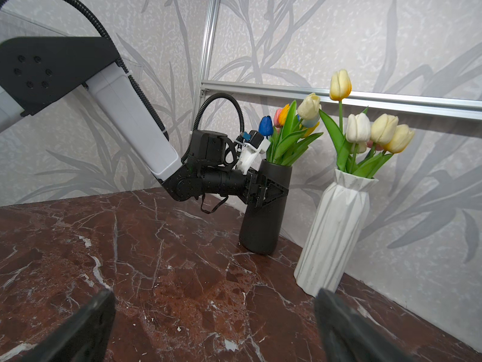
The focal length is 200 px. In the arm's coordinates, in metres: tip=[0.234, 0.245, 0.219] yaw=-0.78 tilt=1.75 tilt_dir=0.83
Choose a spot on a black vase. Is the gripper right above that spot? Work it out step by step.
Black vase: pixel (261, 233)
Where the gripper would land: below the image
Offset right in the image ≈ 0.153 m
Offset up in the image ≈ 0.363 m
Image right, in the arm's axes = (cos(yaw), sin(yaw)) = (cos(-0.78), sin(-0.78)) = (0.711, -0.703)
Image up, in the arm's axes = (-sin(yaw), cos(yaw)) = (0.703, 0.711)
Move = offset right × image right + offset up × image up = 0.153 × (0.711, -0.703) + 0.363 × (0.703, 0.711) = (0.364, 0.151) m
New position = tip + move = (0.234, 0.245) + (0.364, 0.151) = (0.598, 0.396) m
Distance to move = √(0.364² + 0.151²) = 0.394 m
Lined up (within 0.02 m)? 0.394 ≥ 0.02, so no
